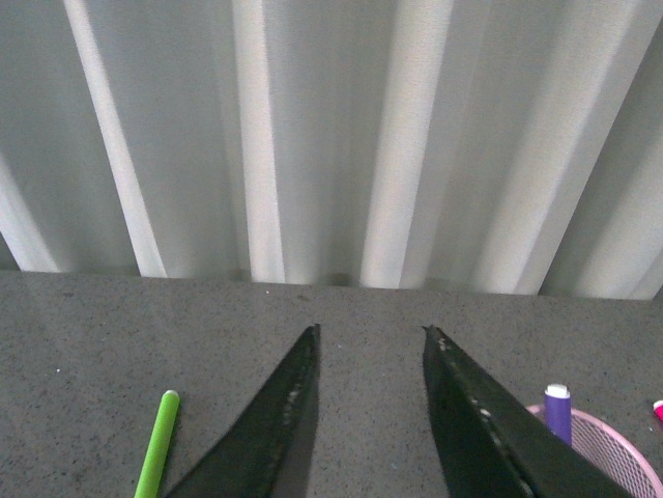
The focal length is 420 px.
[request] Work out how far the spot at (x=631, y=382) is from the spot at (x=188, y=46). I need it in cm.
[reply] Around 56.7 cm.
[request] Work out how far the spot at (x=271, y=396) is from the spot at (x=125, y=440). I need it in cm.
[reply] Around 34.2 cm.
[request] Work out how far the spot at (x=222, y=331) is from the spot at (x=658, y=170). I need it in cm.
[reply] Around 51.3 cm.
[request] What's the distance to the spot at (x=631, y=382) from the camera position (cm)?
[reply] Around 42.7 cm.
